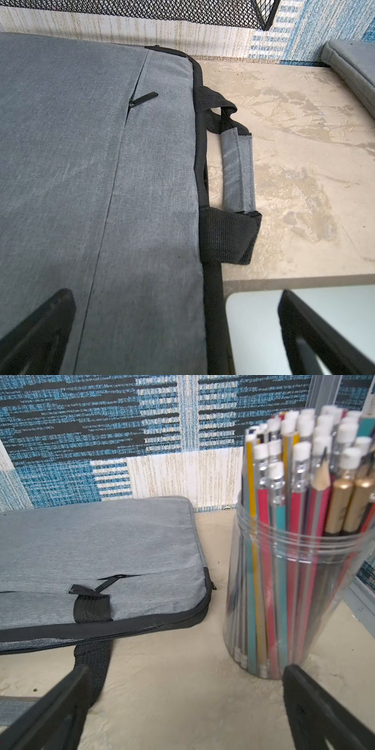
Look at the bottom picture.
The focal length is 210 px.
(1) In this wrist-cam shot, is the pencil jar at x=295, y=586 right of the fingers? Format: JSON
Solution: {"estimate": true}
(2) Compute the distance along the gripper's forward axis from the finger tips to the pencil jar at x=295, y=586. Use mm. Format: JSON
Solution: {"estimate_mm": 50}
